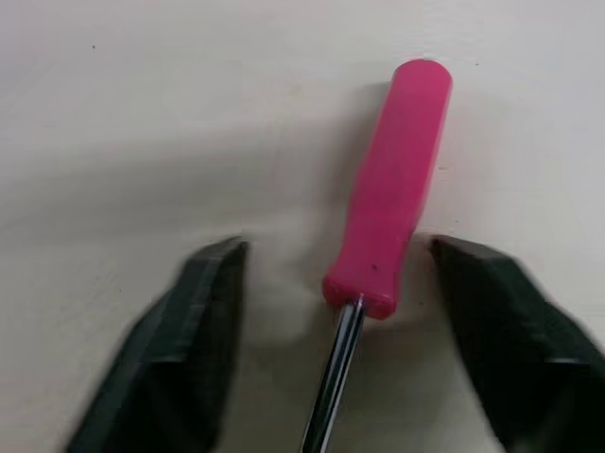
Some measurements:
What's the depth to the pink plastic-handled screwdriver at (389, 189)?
98 mm
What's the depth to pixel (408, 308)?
95 mm
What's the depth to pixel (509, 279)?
71 mm
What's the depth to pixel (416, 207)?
97 mm
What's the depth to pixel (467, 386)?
81 mm
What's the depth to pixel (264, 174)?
119 mm
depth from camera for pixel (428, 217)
106 mm
